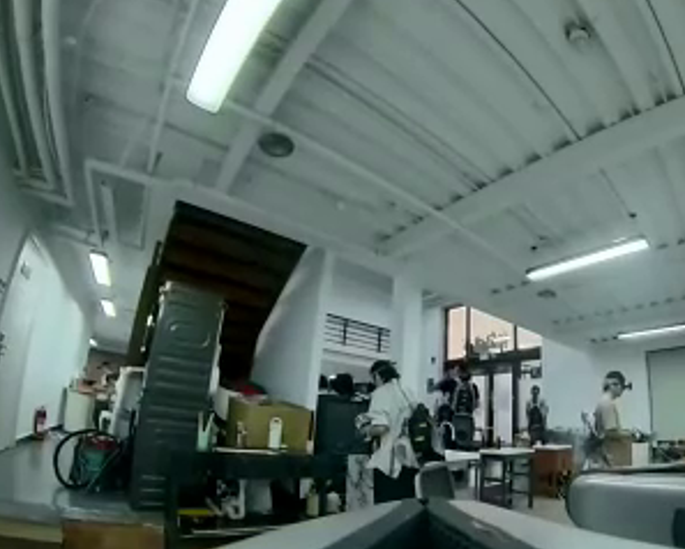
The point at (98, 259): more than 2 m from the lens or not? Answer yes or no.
yes

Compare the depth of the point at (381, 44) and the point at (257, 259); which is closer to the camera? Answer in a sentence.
In the depth comparison of the point at (381, 44) and the point at (257, 259), the closer one is the point at (381, 44).

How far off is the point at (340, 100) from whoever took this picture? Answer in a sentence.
The point at (340, 100) has a depth from the camera of 2.02 m.

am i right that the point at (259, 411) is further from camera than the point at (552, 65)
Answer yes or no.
yes

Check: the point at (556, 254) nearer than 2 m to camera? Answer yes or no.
no

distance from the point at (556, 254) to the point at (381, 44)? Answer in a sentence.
The direct distance between the point at (556, 254) and the point at (381, 44) works out to 2.66 m.

